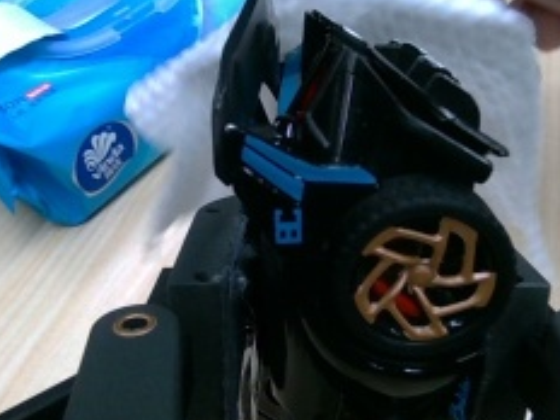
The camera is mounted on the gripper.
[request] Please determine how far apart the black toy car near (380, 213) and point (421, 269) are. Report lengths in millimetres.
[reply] 9 mm.
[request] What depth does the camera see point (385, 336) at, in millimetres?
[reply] 69 mm.
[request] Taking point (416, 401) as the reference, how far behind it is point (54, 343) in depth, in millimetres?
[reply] 135 mm.
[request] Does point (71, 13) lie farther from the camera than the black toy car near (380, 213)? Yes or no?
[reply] Yes.
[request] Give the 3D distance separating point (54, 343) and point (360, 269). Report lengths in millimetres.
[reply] 180 mm.
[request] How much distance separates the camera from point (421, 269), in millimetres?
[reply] 67 mm.
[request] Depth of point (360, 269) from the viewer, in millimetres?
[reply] 68 mm.
